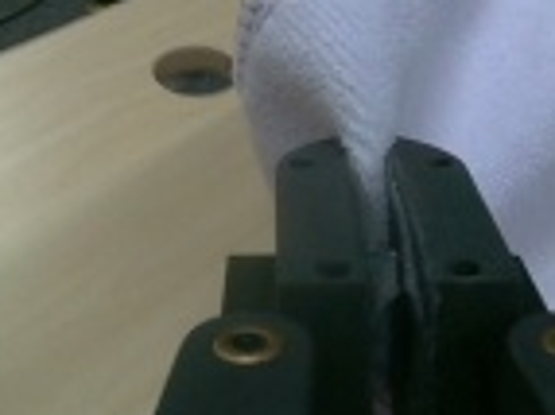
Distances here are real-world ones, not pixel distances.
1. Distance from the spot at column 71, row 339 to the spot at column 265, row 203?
4.5 inches
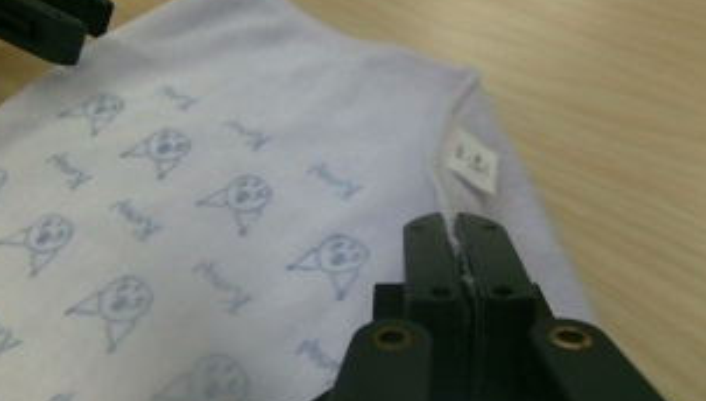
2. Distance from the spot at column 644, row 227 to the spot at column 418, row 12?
7.0 inches
